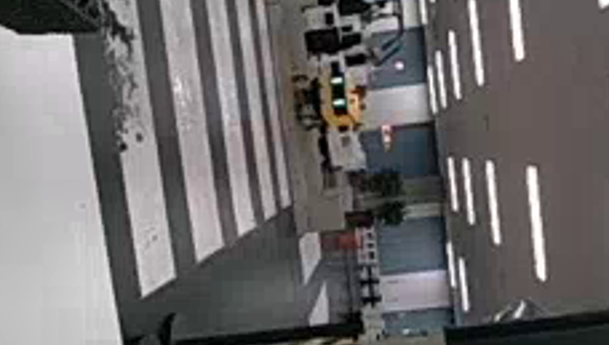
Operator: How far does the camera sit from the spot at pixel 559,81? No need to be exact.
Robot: Approximately 199 in.
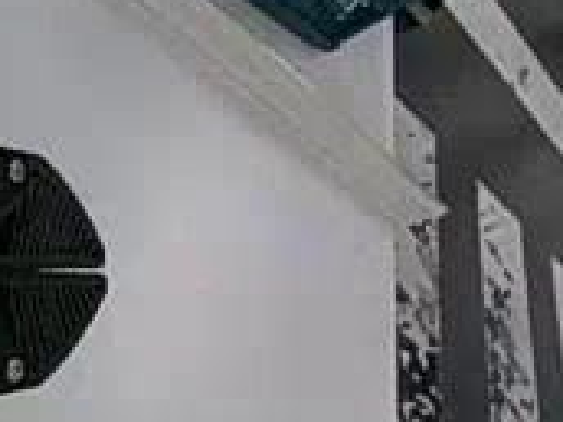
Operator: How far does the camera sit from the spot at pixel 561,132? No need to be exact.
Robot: Approximately 159 in.
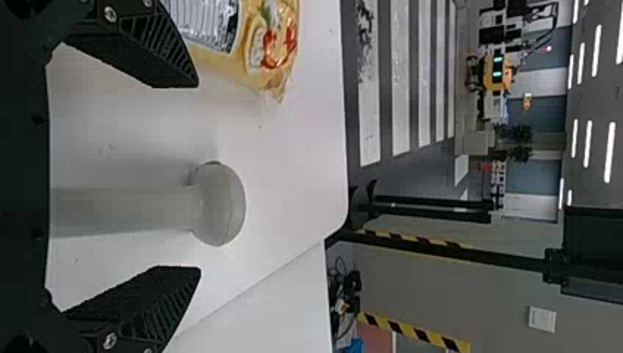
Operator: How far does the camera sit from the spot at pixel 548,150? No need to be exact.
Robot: Approximately 441 in.
